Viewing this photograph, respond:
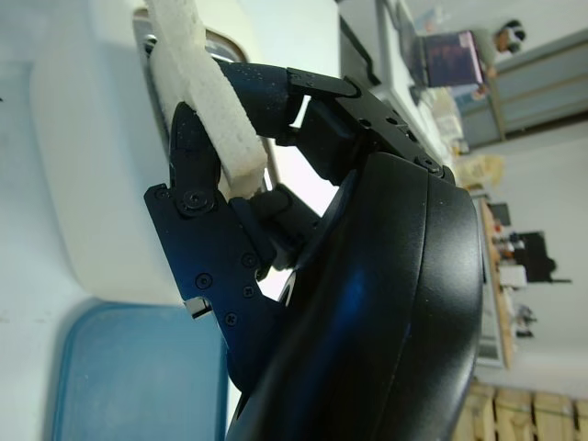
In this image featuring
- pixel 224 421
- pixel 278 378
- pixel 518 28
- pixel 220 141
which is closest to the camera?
pixel 278 378

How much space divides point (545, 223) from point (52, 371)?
4.533 m

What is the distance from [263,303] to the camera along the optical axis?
7.1 centimetres

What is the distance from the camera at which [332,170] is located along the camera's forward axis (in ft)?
0.349

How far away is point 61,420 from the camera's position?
224 mm

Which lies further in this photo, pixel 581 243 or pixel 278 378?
pixel 581 243

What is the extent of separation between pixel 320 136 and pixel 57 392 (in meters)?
0.302

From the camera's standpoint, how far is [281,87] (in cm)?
10.3

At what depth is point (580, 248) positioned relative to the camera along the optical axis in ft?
9.786

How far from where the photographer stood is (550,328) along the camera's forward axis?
2.892m

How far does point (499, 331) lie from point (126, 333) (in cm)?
358.5

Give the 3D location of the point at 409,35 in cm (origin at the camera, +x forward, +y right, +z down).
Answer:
(138.5, 63.4, -91.2)

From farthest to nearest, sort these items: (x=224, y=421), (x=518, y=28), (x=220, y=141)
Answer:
(x=518, y=28) > (x=224, y=421) > (x=220, y=141)

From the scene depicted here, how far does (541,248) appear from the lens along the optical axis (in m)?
3.030

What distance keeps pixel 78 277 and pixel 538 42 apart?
4.086m

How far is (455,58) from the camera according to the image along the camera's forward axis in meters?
1.370

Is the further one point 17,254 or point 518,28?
point 518,28

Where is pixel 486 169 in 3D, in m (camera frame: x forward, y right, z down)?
(1.857, 1.372, -0.313)

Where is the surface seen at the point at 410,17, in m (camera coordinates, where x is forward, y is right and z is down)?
(1.446, 0.669, -1.048)

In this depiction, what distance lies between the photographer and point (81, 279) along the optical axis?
0.248m

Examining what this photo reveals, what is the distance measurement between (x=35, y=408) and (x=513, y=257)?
4.065 meters

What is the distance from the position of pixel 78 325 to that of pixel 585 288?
4323 millimetres

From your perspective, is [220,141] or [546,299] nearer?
[220,141]
